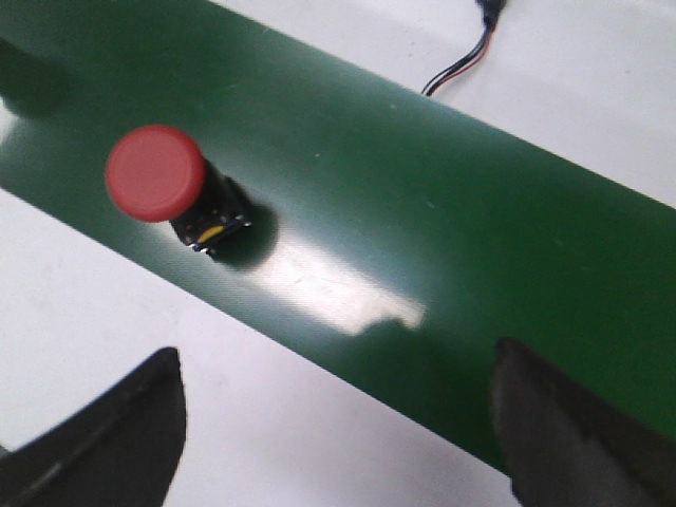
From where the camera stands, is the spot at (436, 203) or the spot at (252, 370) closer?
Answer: The spot at (436, 203), by the look of it.
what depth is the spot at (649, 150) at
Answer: I'd estimate 13 inches.
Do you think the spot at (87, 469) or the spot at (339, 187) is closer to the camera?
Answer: The spot at (87, 469), I think.
